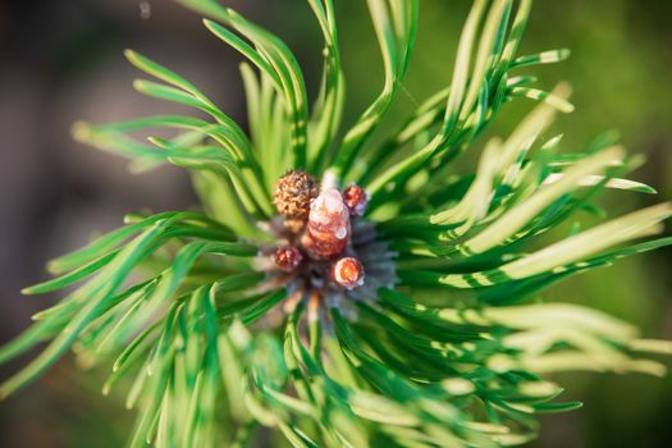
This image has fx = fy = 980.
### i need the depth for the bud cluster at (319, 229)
Along the camera's viewing axis, the bud cluster at (319, 229) is 12.5 centimeters out.

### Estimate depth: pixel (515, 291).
The camera is separated from pixel (515, 291) by 12.9 centimeters.

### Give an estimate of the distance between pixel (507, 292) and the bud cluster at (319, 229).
A string stretched from pixel (507, 292) to the bud cluster at (319, 229) would measure 2.6 centimeters.

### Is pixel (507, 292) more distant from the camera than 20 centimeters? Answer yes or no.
No

